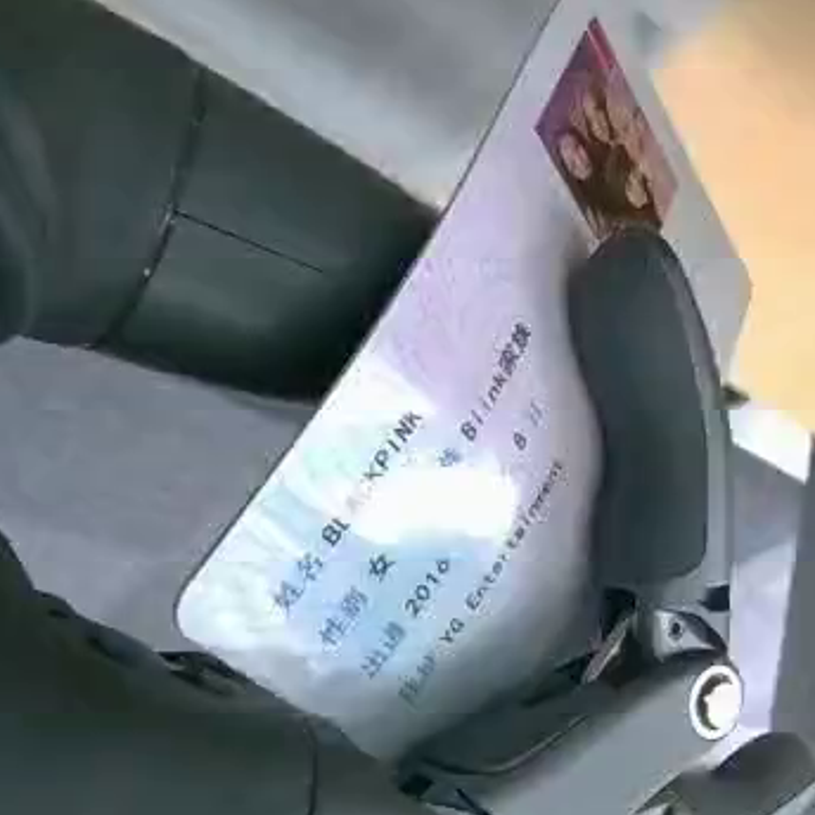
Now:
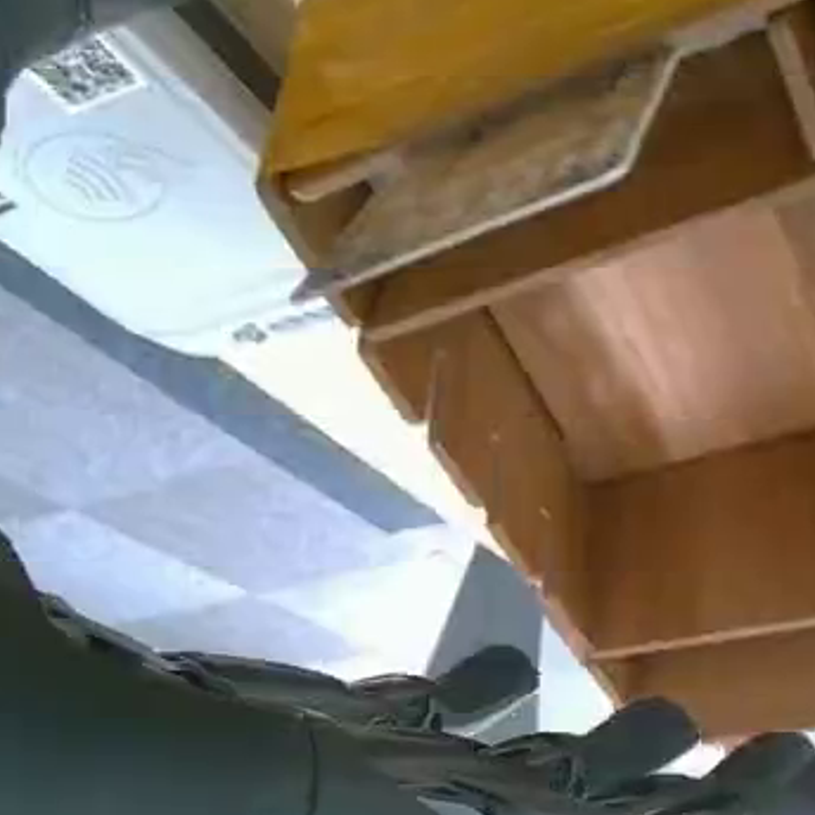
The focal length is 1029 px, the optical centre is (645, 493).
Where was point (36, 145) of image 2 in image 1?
out of view
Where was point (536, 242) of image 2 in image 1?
out of view
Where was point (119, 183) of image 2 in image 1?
out of view
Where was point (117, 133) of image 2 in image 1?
out of view
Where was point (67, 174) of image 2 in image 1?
out of view
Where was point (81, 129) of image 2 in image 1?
out of view
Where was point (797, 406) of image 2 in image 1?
out of view
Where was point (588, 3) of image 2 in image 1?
out of view
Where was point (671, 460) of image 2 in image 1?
out of view
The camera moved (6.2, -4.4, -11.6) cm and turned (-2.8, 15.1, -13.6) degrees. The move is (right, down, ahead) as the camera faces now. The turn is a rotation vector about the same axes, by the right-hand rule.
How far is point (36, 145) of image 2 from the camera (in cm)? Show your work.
In image 1: out of view, so can't triangulate
Estimated depth ≈ 23.2 cm
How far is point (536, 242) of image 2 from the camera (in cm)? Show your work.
In image 1: out of view, so can't triangulate
Estimated depth ≈ 20.0 cm
